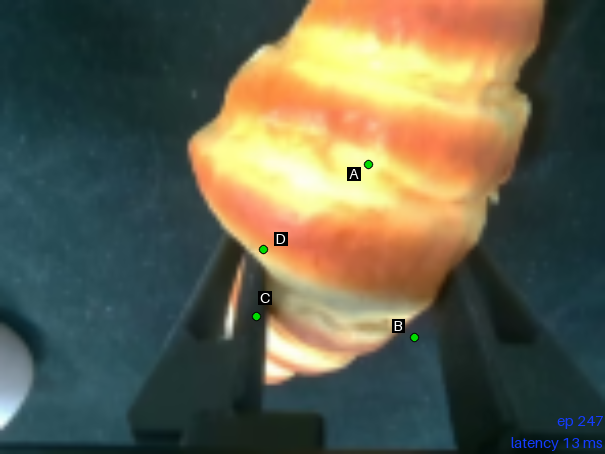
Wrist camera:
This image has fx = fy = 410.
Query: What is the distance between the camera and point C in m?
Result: Depth: 0.101 m.
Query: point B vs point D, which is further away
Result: The farther one is point B.
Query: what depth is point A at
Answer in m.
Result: That's 0.085 m.
